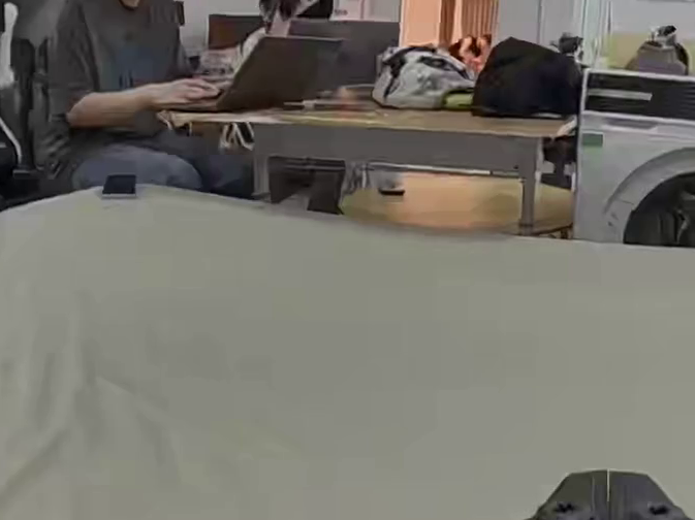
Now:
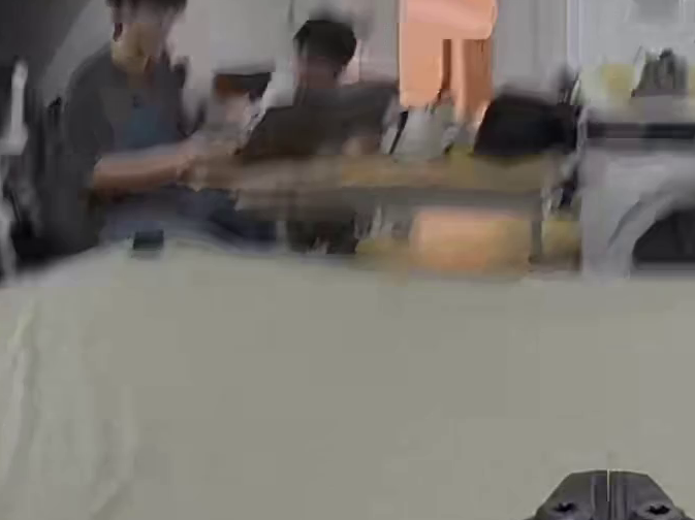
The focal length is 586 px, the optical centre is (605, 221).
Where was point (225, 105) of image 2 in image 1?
[220, 52]
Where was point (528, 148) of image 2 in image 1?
[526, 108]
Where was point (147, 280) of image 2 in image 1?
[117, 224]
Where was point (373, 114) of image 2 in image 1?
[367, 55]
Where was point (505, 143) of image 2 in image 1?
[503, 100]
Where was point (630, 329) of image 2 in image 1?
[627, 302]
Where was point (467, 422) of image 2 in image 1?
[446, 393]
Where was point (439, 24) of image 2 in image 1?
out of view
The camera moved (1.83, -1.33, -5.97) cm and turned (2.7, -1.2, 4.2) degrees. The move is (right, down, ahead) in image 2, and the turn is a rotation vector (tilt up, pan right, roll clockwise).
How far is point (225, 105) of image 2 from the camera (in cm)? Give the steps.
Same point in image 1: (220, 52)
Lens distortion: too large to triangulate
Depth by eye ≈ 417.4 cm
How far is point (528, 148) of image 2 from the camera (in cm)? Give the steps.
Same point in image 1: (526, 108)
Lens distortion: small
Corrected for the turn = (526, 108) rotated by (-2.7, 1.2, -4.2) degrees = (532, 142)
Disparity in y = 142 − 148 = -6 px, too small to triangulate
Depth by eye ≈ 127.9 cm
